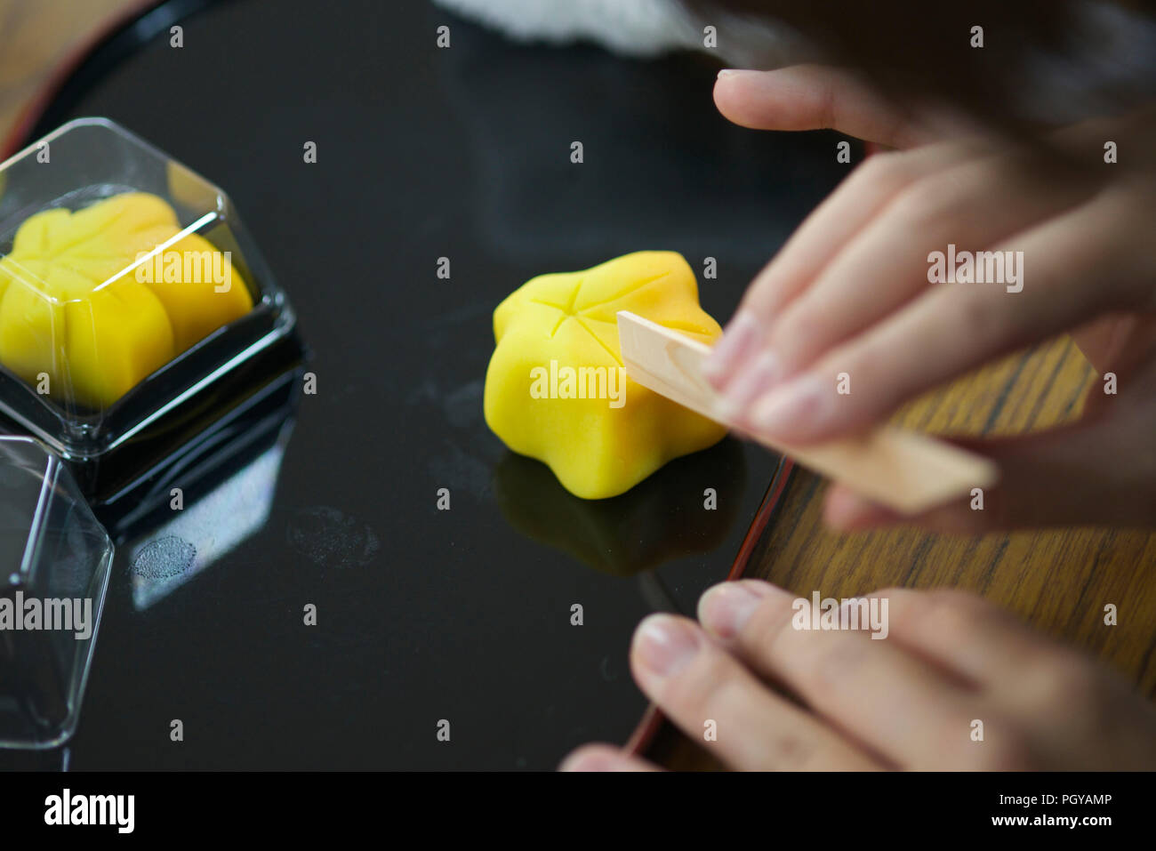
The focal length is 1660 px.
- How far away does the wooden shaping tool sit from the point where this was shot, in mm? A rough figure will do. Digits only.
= 301
